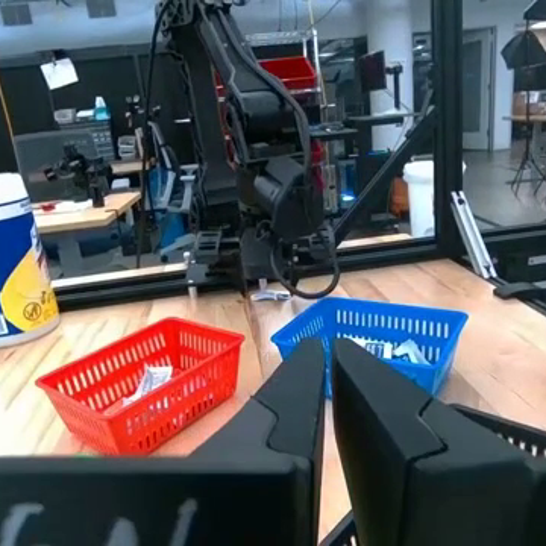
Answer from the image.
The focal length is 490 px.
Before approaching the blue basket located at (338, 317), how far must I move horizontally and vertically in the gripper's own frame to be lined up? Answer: 4.5 centimetres to the right, then 16.1 centimetres down
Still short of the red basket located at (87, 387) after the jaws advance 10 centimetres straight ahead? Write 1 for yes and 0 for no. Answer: 1
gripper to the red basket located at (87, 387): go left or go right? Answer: Left
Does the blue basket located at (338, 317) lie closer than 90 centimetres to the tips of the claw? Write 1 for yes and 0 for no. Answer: 1
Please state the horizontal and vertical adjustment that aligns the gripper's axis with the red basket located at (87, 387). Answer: 18.8 centimetres to the left, then 18.6 centimetres down
